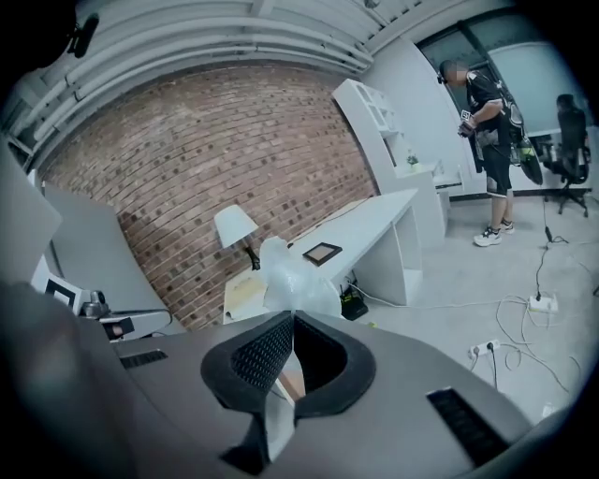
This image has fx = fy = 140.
The wad near 289,276 and the surface at 351,288 sit about 127 cm from each other.
The surface at 355,116 and the surface at 353,302 sit about 184 cm from each other.
The surface at 378,310 and the surface at 415,337 sit about 35 cm from each other.
The surface at 293,132 and the surface at 392,277 sit about 134 cm from each other.
Between the wad near 289,276 and the surface at 415,337, the more distant from the lens is the surface at 415,337.
The camera's distance to the surface at 355,116 comes out to 115 cm.
Weighing the surface at 351,288 against the surface at 378,310 for camera distance, the nearer is the surface at 378,310.
Comparing how far the surface at 392,277 and the surface at 293,132 are from the camera, the nearer is the surface at 392,277.
